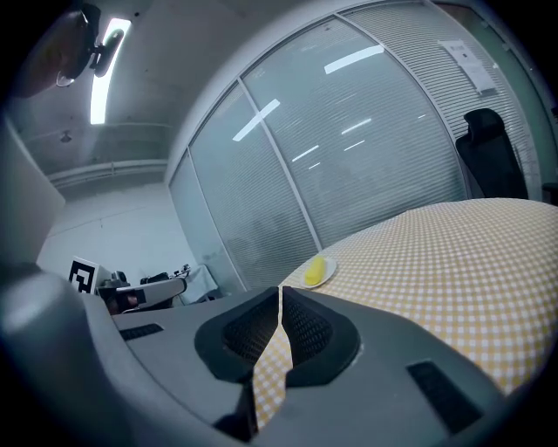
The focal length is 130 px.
Prompt: Which object lies further away from the lens, point x=316, y=155 or point x=179, y=204?
Response: point x=179, y=204

Prompt: I want to know how far point x=249, y=255 is from the camera.
Response: approx. 4.3 feet

Prompt: Please compare point x=212, y=297 and point x=193, y=157 and say which is nearer to the camera.
Response: point x=193, y=157

Prompt: Is it the case that point x=291, y=115 is closer to the camera than point x=178, y=184? (yes/no)
Response: yes

Prompt: Please give distance of point x=178, y=184 from point x=212, y=297.
Response: approx. 6.6 feet

